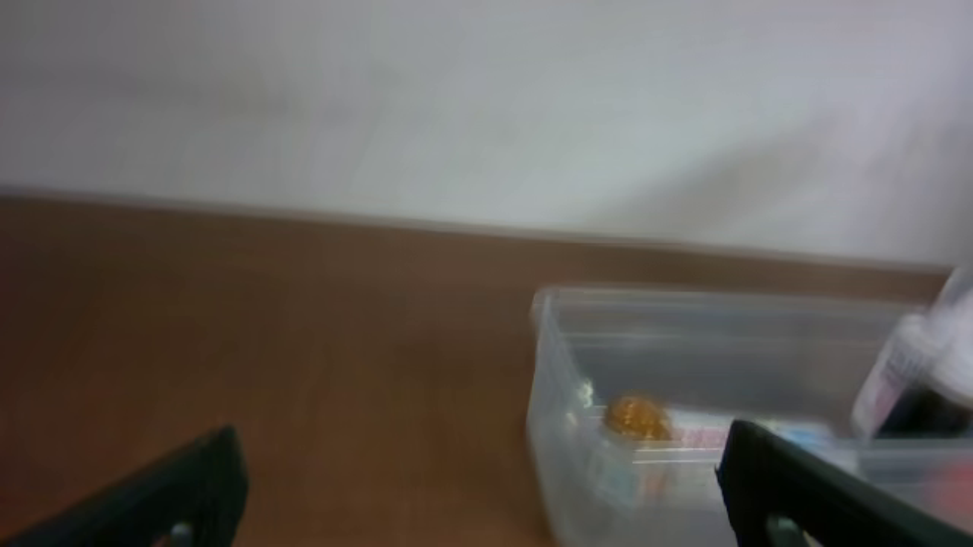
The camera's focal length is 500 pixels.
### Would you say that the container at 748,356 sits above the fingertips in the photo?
Yes.

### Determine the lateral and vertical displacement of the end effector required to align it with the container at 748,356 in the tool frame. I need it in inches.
Move the gripper 7.7 in to the right and 5.7 in down.

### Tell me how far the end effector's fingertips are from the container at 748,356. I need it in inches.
It's 13.3 in.

